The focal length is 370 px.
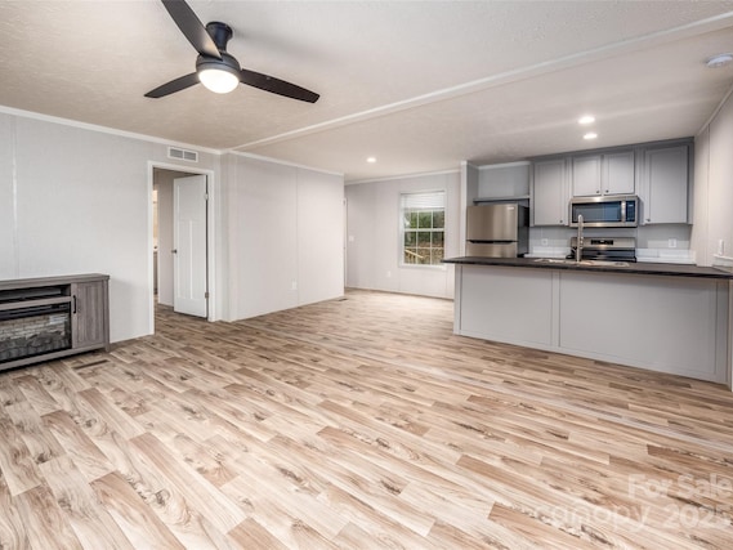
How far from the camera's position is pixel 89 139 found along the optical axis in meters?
3.99

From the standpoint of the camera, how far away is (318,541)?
1526 mm

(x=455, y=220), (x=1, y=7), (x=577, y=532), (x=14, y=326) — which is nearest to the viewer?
(x=577, y=532)

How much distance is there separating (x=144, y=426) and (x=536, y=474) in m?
2.41

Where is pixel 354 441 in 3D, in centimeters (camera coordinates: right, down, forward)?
(-8, 103, 229)

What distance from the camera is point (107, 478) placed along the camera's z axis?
1.85m

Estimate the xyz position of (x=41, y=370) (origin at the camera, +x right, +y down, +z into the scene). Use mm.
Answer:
(-3068, 899, 3322)

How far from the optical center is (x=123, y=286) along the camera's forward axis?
4.36m

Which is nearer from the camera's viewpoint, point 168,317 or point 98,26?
point 98,26

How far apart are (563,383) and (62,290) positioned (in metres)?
4.92

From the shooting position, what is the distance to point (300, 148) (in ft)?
17.2

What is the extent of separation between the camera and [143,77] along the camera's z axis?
2.85 meters

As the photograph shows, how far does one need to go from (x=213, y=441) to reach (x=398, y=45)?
2.83 meters

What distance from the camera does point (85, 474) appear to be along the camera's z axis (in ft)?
6.16

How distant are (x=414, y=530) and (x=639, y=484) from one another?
49.2 inches

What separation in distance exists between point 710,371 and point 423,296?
4.83 m

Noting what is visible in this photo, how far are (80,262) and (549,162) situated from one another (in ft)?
21.3

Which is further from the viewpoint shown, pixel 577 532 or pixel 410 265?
pixel 410 265

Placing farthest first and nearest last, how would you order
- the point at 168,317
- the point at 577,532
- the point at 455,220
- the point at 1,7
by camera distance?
the point at 455,220 > the point at 168,317 > the point at 1,7 > the point at 577,532

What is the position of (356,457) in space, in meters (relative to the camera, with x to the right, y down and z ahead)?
(-0.06, 1.05, 2.12)

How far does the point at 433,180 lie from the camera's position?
7553mm

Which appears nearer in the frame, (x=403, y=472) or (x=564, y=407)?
(x=403, y=472)

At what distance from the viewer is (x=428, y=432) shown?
2.42 m
